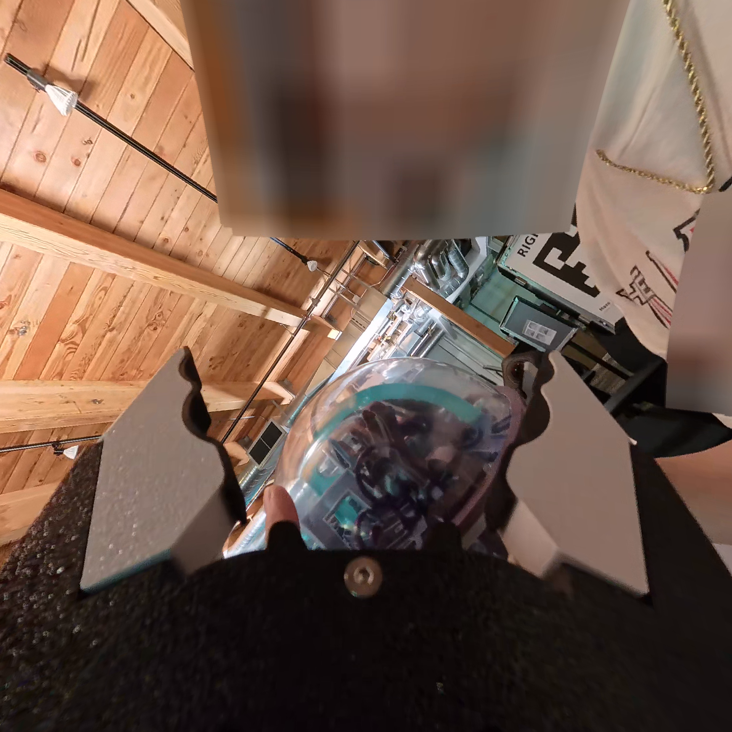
Prompt: How much farther from the viewer is the spot at pixel (209, 232) than the spot at pixel (66, 27)?
(A) 0.75 meters
(B) 1.11 meters
Response: (B)

Prompt: From this vantage point, how far off is the spot at pixel (211, 474)?
(A) 0.03 meters
(B) 0.07 meters
Response: (B)

Prompt: i need the depth for the spot at pixel (135, 140)
(A) 1.82 meters
(B) 1.07 meters
Response: (A)

